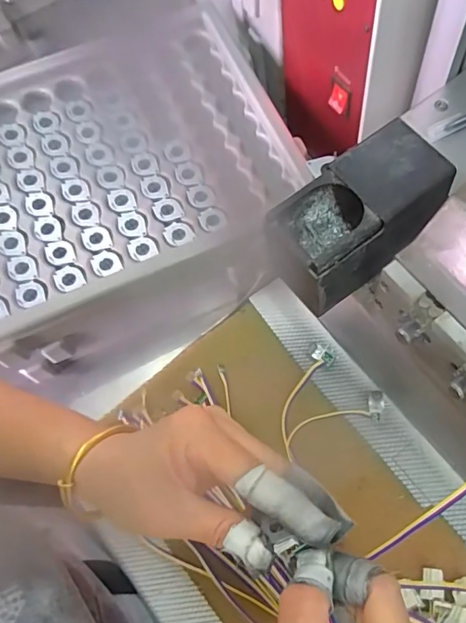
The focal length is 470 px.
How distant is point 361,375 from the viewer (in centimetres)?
41.3

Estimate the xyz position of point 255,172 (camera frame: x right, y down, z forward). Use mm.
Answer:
(29, -134, 499)

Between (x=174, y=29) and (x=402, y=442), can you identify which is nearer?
(x=402, y=442)

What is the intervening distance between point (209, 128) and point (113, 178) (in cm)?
11.0

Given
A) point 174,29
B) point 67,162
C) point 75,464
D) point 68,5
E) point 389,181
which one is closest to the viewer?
point 75,464

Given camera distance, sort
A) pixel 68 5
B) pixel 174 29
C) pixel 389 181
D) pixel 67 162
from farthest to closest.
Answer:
pixel 68 5, pixel 174 29, pixel 67 162, pixel 389 181

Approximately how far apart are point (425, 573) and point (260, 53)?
0.565 meters

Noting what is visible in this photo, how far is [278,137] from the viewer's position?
50.9cm

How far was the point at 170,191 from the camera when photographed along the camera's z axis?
496 mm

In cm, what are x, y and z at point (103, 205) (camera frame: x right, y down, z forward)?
(-11.8, -9.6, 50.3)

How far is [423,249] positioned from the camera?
0.267m

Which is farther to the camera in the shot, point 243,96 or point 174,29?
point 174,29

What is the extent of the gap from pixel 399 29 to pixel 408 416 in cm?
31.2

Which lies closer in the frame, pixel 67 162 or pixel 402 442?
pixel 402 442

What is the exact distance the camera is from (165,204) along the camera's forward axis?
491 mm

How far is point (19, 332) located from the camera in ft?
1.467

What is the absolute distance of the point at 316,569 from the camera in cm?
18.4

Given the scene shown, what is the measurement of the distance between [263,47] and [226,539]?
1.757ft

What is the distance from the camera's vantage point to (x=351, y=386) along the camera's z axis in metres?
0.411

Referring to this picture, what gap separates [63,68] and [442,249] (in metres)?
0.483

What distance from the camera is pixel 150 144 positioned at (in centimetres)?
52.0

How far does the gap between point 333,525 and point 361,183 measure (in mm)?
198

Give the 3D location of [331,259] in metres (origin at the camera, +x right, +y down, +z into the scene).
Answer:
(0.060, -0.028, 0.271)
